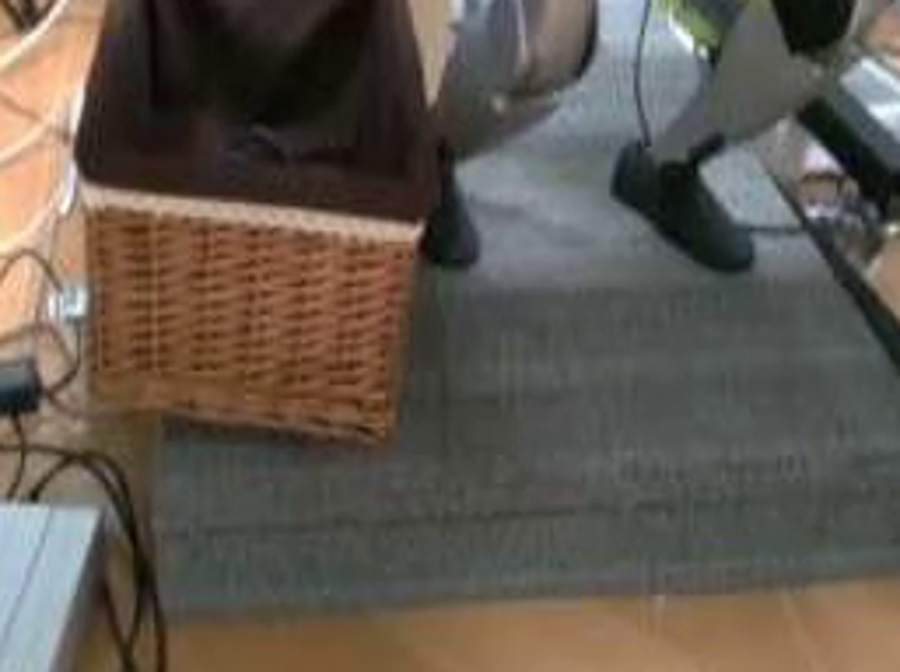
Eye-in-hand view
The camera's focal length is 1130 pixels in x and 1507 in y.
What would a ruler say the wicker basket near x=260, y=232 is, lengthwise? No need to be exact.
Based on the photo, the length of the wicker basket near x=260, y=232 is estimated at 29 cm.
